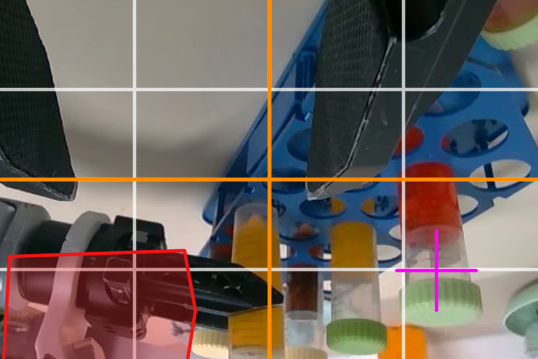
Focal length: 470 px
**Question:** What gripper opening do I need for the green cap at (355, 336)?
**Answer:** Approximately 32 mm.

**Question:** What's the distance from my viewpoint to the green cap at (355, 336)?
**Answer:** Approximately 255 mm.

